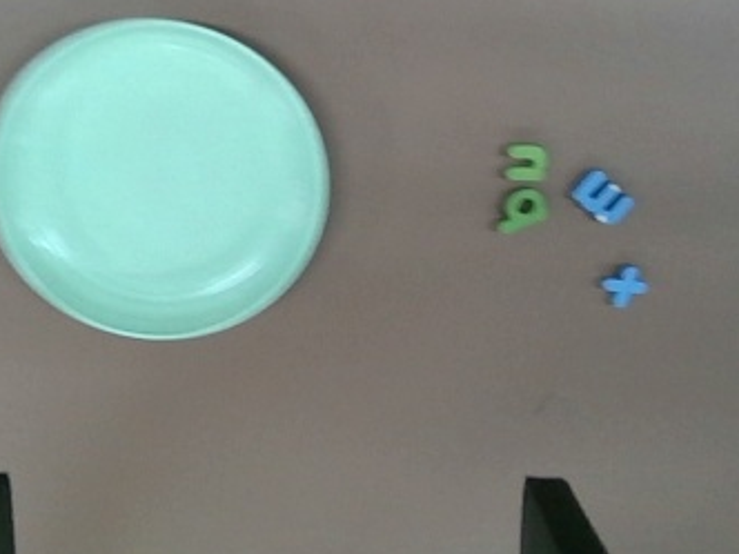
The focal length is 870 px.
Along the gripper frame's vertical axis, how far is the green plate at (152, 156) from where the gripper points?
up by 55 millimetres
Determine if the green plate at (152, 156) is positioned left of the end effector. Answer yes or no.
yes
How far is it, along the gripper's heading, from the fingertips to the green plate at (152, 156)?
about 374 millimetres
